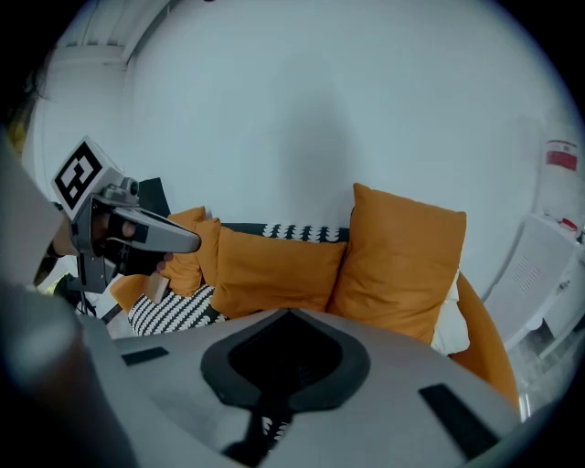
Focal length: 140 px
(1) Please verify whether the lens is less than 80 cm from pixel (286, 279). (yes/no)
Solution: Yes
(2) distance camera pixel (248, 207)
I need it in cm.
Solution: About 60.7 cm
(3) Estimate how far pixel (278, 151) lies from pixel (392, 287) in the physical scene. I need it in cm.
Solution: About 55.8 cm
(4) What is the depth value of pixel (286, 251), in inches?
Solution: About 17.6 in
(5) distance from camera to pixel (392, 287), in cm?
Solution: About 29.5 cm
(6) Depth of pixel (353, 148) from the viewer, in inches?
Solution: About 14.4 in
